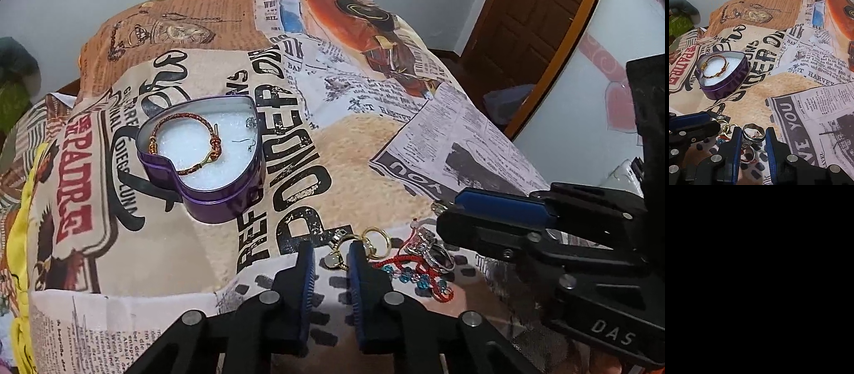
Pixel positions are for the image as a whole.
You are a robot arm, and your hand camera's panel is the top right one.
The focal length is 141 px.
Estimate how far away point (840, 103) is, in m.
0.18
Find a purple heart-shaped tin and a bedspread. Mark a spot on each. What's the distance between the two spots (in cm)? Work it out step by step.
Purple heart-shaped tin: at (731, 85), depth ≈ 23.8 cm
Bedspread: at (836, 117), depth ≈ 17.0 cm
Offset across the image ≈ 16.0 cm
Depth offset = 23.8 - 17.0 = 6.8 cm
Total distance = √(offset across the image² + depth offset²) = √(16.0² + 6.8²) = 17.4 cm
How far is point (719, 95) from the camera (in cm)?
23.8
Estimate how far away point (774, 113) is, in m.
0.17
